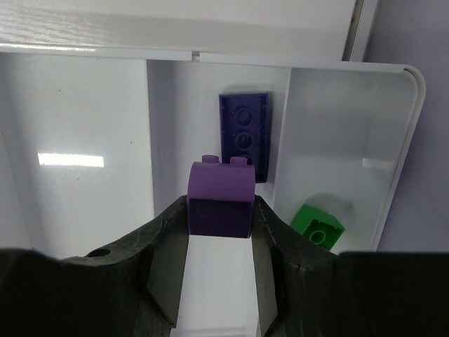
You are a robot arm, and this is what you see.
Question: If the gripper closed right now aiming at the green brick at [316, 228], on which side of the green brick at [316, 228], from the camera's view, would the gripper close, right or left?
(A) left (B) right
Answer: A

Question: Suppose the purple lego at [221, 189] is moved to where the green brick at [316, 228] now sits. Which way does it go in the image, left or right?
(A) left (B) right
Answer: B

